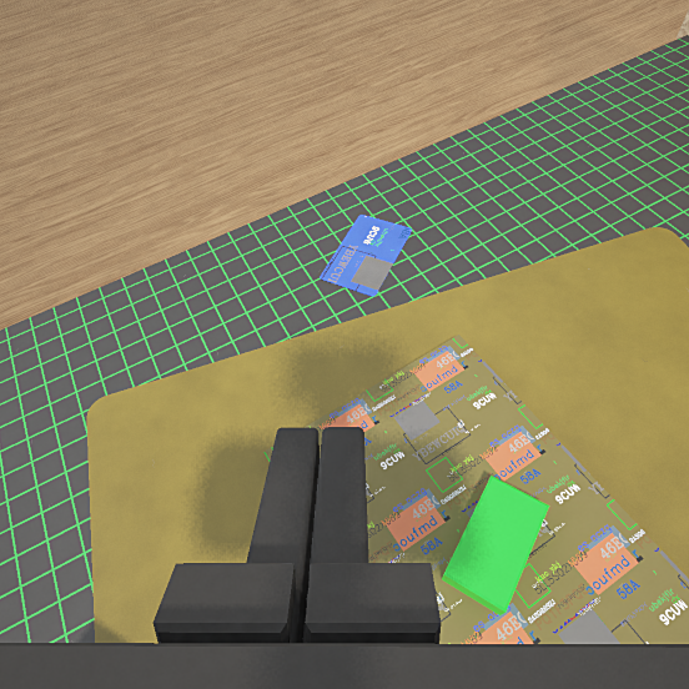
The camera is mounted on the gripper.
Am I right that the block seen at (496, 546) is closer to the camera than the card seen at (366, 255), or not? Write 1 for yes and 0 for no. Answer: 1
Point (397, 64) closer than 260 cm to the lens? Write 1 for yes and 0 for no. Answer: 1
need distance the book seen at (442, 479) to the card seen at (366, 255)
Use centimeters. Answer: 21.7
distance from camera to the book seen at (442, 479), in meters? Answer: 0.336
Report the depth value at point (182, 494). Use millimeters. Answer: 360
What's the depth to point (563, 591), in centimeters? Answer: 29.6
